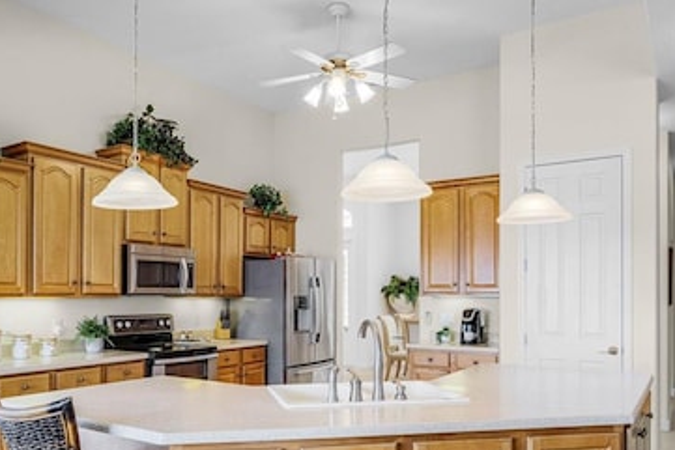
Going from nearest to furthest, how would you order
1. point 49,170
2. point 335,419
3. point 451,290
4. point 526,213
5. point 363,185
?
point 335,419 < point 363,185 < point 526,213 < point 49,170 < point 451,290

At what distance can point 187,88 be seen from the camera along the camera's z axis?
241 inches

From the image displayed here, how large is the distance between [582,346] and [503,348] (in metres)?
0.58

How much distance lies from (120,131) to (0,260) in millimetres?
1572

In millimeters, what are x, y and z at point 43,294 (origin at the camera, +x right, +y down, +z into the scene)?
(-2104, 495, 4152)

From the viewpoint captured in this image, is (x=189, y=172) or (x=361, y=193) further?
(x=189, y=172)

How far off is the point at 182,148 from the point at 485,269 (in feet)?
9.47

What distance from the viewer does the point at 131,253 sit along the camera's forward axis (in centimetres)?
481

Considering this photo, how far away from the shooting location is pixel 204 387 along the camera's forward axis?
2.74m

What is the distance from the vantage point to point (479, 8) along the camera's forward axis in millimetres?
4766

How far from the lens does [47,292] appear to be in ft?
13.7

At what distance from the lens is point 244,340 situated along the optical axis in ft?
19.8

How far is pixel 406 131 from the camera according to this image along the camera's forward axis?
6452 mm

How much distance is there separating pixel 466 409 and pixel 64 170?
346cm

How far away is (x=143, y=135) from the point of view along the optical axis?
5063 mm

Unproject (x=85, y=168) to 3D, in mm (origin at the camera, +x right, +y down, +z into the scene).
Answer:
(-1931, -423, 4556)

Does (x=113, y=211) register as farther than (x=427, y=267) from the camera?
No

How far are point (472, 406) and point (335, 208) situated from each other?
4606 millimetres

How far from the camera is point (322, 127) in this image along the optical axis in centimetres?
698

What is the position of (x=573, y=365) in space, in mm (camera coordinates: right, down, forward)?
(1757, 1063, 4591)

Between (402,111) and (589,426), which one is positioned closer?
(589,426)

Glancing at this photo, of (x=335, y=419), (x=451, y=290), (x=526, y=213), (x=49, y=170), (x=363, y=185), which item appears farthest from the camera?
(x=451, y=290)

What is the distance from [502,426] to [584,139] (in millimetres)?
3238
